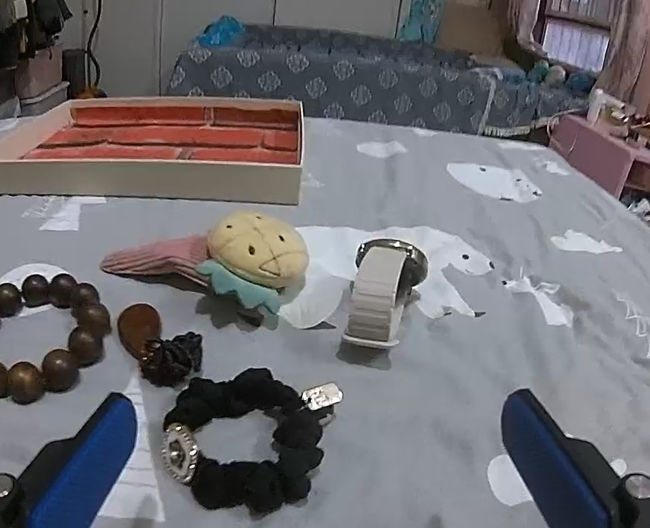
What is the distance between the camera and point (334, 325) in centimetres? Number only.

24.8

Pick the farther one: point (103, 67) or point (429, 412).

point (103, 67)

Can you tell how far point (487, 405) is from the camera in centimetres? Number only.

20.1

